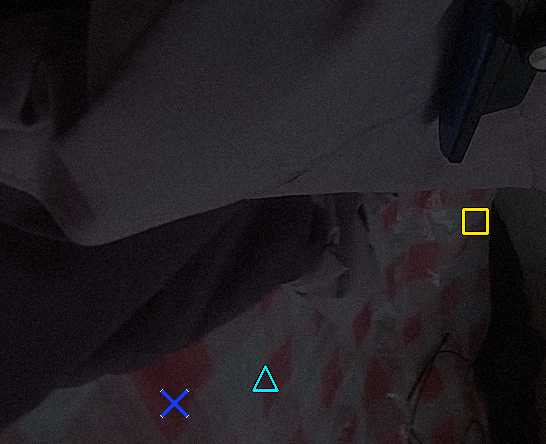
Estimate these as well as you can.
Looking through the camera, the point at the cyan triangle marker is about 32.8 cm away.
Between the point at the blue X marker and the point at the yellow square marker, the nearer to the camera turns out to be the point at the blue X marker.
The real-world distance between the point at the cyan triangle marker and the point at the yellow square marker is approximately 55.5 cm.
